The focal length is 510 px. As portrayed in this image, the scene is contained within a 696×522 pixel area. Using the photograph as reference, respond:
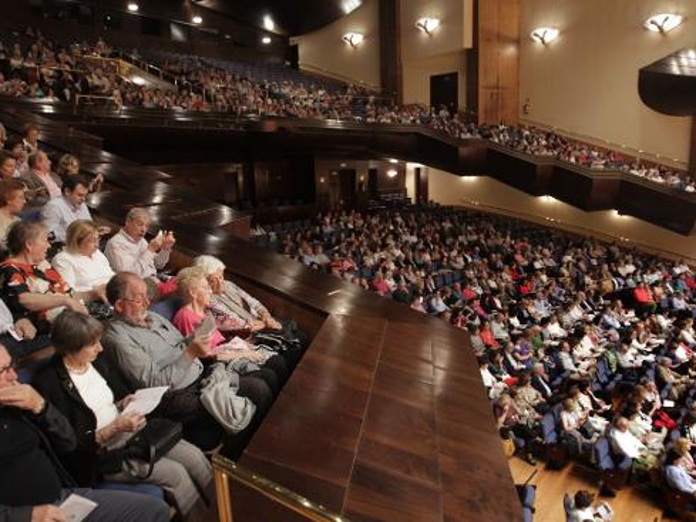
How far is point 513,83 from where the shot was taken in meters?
12.6

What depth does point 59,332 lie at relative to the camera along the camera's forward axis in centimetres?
134

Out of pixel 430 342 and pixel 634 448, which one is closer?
pixel 430 342

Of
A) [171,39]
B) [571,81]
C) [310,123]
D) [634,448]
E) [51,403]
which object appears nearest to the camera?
[51,403]

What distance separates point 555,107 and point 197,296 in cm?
1178

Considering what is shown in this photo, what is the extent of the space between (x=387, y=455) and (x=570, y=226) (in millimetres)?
10718

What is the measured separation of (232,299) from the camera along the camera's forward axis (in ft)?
7.45

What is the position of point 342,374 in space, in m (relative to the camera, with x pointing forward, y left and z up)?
(1.78, 0.02, -0.40)

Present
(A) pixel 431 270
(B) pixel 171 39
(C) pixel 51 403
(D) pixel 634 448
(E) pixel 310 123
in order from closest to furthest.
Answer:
(C) pixel 51 403 → (D) pixel 634 448 → (A) pixel 431 270 → (E) pixel 310 123 → (B) pixel 171 39

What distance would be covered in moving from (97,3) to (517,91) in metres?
10.7

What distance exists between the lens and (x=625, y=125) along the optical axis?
35.0 ft

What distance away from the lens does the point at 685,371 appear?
5506 mm

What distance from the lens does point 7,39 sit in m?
9.79

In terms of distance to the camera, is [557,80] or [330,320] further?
[557,80]

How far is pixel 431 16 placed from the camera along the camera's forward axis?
499 inches

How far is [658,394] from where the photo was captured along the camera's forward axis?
4795 mm

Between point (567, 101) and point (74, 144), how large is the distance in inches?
408

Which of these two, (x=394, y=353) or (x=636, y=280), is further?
(x=636, y=280)

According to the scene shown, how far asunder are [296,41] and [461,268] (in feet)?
40.7

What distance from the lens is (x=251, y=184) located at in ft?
38.3

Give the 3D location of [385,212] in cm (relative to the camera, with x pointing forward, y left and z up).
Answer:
(1157, -83, 109)

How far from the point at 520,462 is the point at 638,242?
758cm

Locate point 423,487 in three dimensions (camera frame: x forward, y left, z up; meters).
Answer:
(1.35, -0.20, -0.59)
